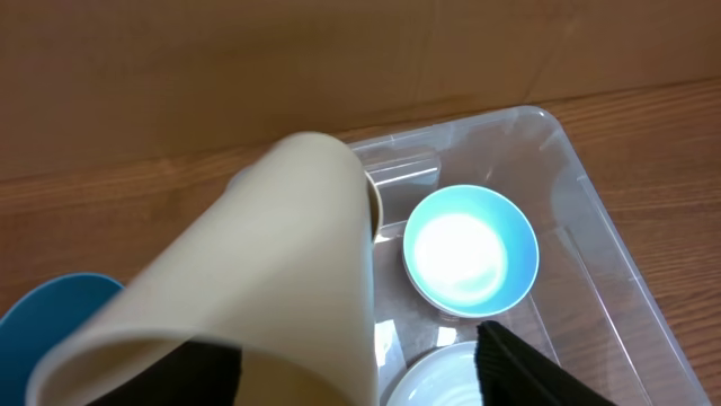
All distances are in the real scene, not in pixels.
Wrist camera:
The spot at pixel (85, 248) and the spot at pixel (677, 118) are 726 mm apart.
The spot at pixel (282, 36) and the spot at pixel (201, 347) are 288 mm apart.
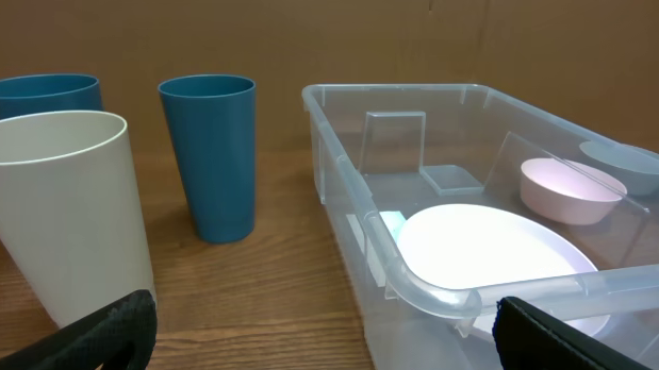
The spot at pixel (232, 319) and the spot at pixel (548, 106) are 683 mm apart.
The spot at pixel (206, 203) and the spot at pixel (64, 333) are 294 mm apart.
